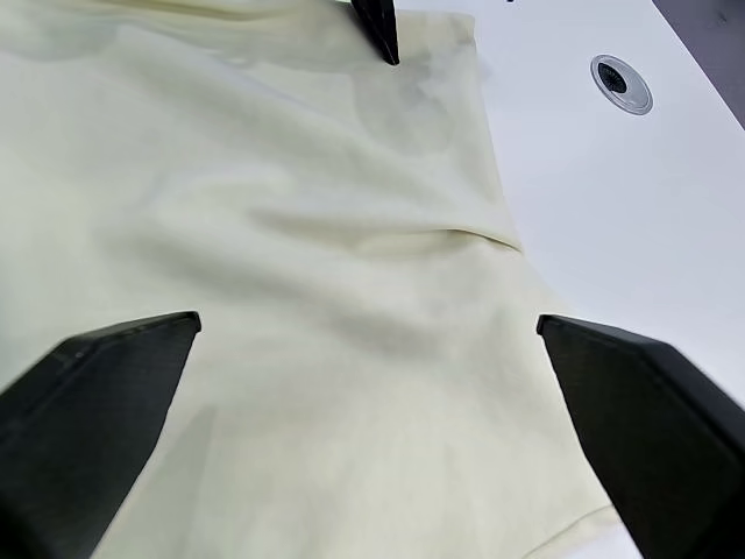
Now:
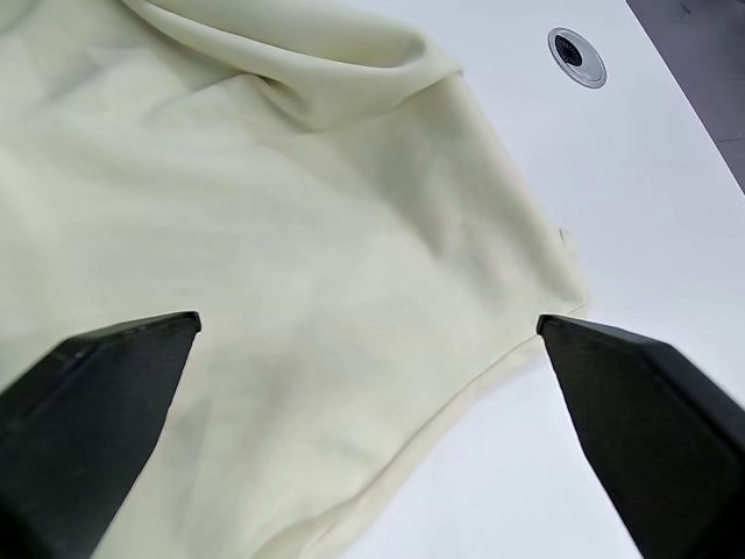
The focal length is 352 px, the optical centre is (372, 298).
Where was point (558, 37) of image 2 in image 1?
[601, 65]
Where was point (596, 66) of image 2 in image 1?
[642, 94]
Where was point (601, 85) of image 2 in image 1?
[645, 112]
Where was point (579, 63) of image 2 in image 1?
[623, 90]
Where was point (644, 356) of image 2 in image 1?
on the gripper
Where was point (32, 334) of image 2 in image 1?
hidden
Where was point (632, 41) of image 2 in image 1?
[677, 63]
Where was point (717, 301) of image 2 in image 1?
out of view
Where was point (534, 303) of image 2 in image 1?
hidden
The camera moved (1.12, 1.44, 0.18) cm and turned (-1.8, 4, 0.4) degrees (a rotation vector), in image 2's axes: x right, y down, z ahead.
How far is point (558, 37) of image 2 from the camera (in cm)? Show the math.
Match in image 1: (601, 65)
Lens distortion: small
With the camera's turn undone = (601, 65) rotated by (1.8, -4, -0.4) degrees = (570, 57)
Shift in y = 57 − 37 = 20 px
Pixels from centre = 57 − 298 = -241 px
Depth = (focal length × move down − pixels from centre × move ahead) ÷ shift = (352 × 1.44 − (-241) × 0.18) ÷ 20 = (506.88 − (-43.38)) ÷ 20 = 550.26 ÷ 20 = 27.5 cm
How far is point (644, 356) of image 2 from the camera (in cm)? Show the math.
Match in image 1: it moves with the camera, so can't triangulate
Estimated depth ≈ 6.3 cm
